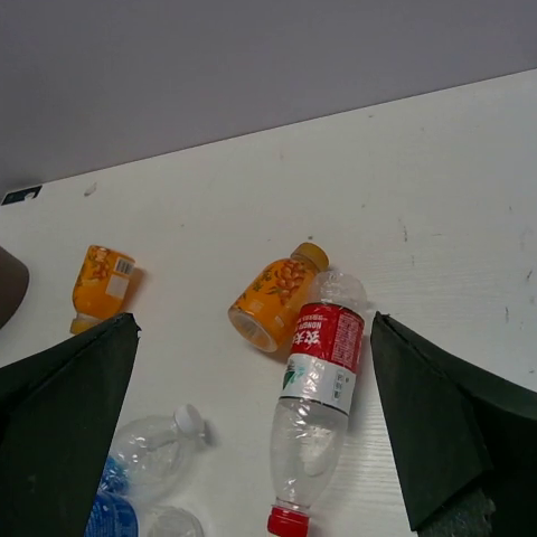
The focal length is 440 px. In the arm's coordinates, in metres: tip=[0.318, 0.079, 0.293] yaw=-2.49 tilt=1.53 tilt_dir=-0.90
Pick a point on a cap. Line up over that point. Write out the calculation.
Cap: pixel (308, 251)
Going straight down, the gripper lands at: (401, 483)
Gap right in the picture ≈ -0.053 m
Gap up in the picture ≈ 0.226 m
Picture right, in the arm's axes = (cos(yaw), sin(yaw)) = (cos(-2.49), sin(-2.49)) = (-0.795, -0.606)
Picture up, in the arm's axes = (-sin(yaw), cos(yaw)) = (0.606, -0.795)
Move = gap right × picture right + gap up × picture up = -0.053 × (-0.795, -0.606) + 0.226 × (0.606, -0.795) = (0.179, -0.148) m
New position = tip + move = (0.318, 0.079) + (0.179, -0.148) = (0.497, -0.069) m
Distance to move = √(0.179² + (-0.148)²) = 0.232 m
Lined up already (within 0.02 m)? 0.232 ≥ 0.02, so no
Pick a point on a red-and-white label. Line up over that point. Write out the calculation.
Red-and-white label: pixel (322, 364)
Going straight down, the gripper lands at: (401, 483)
Gap right in the picture ≈ -0.041 m
Gap up in the picture ≈ 0.087 m
Picture right, in the arm's axes = (cos(yaw), sin(yaw)) = (cos(-2.49), sin(-2.49)) = (-0.795, -0.606)
Picture up, in the arm's axes = (-sin(yaw), cos(yaw)) = (0.606, -0.795)
Move = gap right × picture right + gap up × picture up = -0.041 × (-0.795, -0.606) + 0.087 × (0.606, -0.795) = (0.085, -0.044) m
New position = tip + move = (0.318, 0.079) + (0.085, -0.044) = (0.403, 0.035) m
Distance to move = √(0.085² + (-0.044)²) = 0.096 m
Lined up already (within 0.02 m)? 0.096 ≥ 0.02, so no
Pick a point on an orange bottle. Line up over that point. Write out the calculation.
Orange bottle: pixel (265, 312)
Going straight down, the gripper lands at: (401, 483)
Gap right in the picture ≈ -0.090 m
Gap up in the picture ≈ 0.144 m
Picture right, in the arm's axes = (cos(yaw), sin(yaw)) = (cos(-2.49), sin(-2.49)) = (-0.795, -0.606)
Picture up, in the arm's axes = (-sin(yaw), cos(yaw)) = (0.606, -0.795)
Move = gap right × picture right + gap up × picture up = -0.090 × (-0.795, -0.606) + 0.144 × (0.606, -0.795) = (0.159, -0.060) m
New position = tip + move = (0.318, 0.079) + (0.159, -0.060) = (0.477, 0.019) m
Distance to move = √(0.159² + (-0.060)²) = 0.170 m
Lined up already (within 0.02 m)? 0.170 ≥ 0.02, so no
